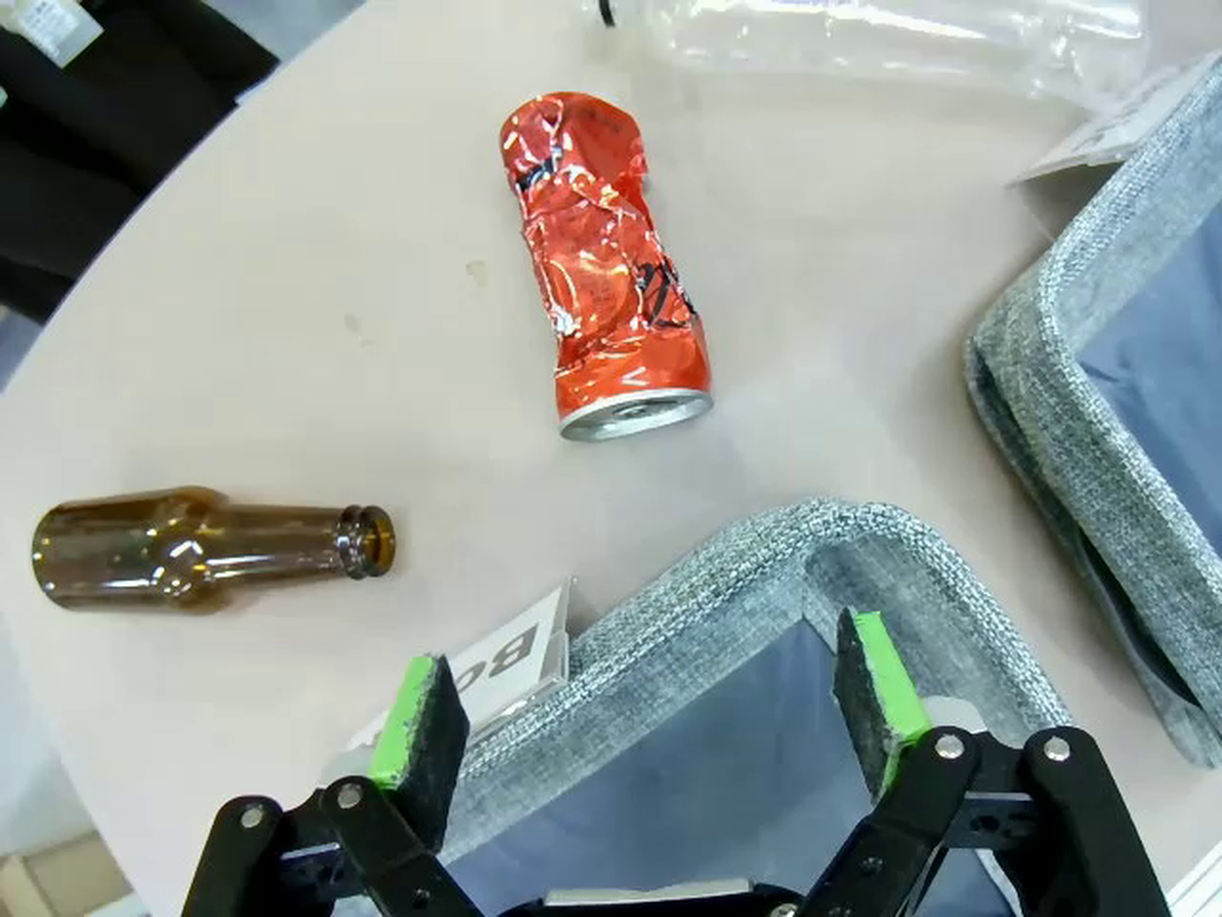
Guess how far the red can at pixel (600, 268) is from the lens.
0.220m.

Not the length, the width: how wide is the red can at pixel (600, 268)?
Probably around 0.043m.

